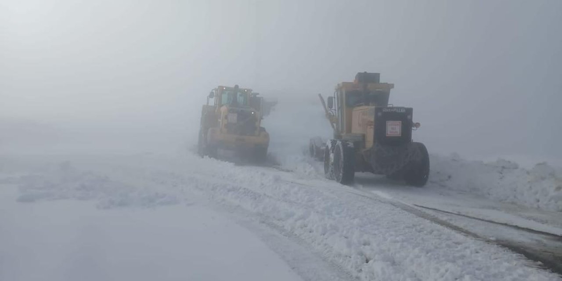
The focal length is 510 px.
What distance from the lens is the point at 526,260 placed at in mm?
6453

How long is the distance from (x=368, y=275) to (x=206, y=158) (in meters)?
13.2

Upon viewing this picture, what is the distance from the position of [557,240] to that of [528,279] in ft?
8.16

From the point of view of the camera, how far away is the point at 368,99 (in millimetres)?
14852

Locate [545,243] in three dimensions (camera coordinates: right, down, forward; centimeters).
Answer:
(387, 151, 740)

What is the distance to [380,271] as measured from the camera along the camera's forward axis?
5.58 metres

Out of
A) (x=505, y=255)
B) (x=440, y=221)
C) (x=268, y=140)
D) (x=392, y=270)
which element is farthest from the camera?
(x=268, y=140)

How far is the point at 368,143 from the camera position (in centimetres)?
1329

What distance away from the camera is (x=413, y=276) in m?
5.47

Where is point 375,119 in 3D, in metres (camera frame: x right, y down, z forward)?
(2.38, -0.53, 12.81)

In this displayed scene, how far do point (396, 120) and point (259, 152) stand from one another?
728 cm

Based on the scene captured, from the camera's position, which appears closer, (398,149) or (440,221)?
(440,221)

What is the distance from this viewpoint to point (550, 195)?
10.7 metres

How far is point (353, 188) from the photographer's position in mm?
12406

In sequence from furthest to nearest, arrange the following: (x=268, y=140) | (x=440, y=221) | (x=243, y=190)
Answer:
(x=268, y=140), (x=243, y=190), (x=440, y=221)

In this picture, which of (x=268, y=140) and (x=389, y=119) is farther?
(x=268, y=140)

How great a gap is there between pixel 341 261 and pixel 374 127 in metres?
7.10

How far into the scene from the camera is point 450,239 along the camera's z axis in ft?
23.8

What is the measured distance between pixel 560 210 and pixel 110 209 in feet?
28.1

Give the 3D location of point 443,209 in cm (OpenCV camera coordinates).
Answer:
(317, 135, 990)

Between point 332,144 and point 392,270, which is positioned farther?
point 332,144

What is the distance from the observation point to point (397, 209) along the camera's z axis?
374 inches

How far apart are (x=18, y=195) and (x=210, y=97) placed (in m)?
12.4
